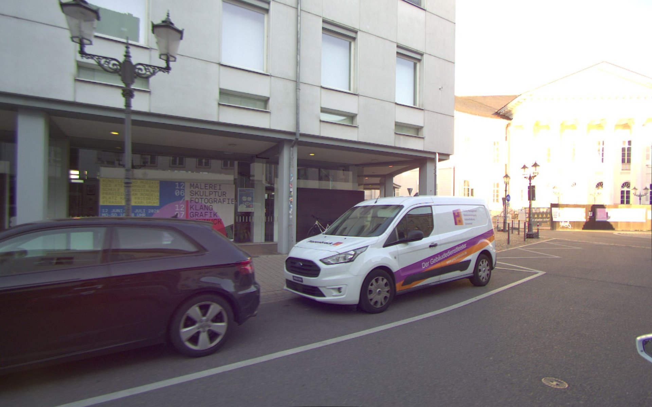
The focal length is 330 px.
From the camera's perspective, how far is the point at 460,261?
20.9 feet

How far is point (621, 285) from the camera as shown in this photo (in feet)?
21.2

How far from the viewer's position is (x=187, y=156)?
14.4 metres

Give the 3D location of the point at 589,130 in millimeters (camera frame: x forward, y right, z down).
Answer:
(42676, 33283, -9230)

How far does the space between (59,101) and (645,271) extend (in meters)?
14.2

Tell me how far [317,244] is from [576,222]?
127ft

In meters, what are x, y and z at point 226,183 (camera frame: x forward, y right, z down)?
(12.36, -3.77, -0.80)

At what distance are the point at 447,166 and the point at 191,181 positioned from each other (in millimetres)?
35122

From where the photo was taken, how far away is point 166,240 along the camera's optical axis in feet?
14.1

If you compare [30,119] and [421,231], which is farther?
[30,119]

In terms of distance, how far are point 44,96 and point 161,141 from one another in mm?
3752

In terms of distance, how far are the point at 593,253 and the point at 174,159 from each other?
16.8 m

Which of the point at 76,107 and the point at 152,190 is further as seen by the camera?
the point at 152,190

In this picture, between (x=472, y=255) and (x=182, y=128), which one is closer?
(x=472, y=255)

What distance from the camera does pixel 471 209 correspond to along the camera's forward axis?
6908 millimetres

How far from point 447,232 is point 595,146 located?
1941 inches

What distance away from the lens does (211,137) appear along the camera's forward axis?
10.4 meters

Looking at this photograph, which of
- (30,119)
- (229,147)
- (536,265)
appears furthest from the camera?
(229,147)

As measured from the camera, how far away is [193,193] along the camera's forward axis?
11.8m

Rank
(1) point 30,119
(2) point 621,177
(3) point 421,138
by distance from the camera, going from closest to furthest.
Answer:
(1) point 30,119
(3) point 421,138
(2) point 621,177

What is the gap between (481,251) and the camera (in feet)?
23.7

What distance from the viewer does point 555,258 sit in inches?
400

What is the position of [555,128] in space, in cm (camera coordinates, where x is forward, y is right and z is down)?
(4307, 2926, -956)
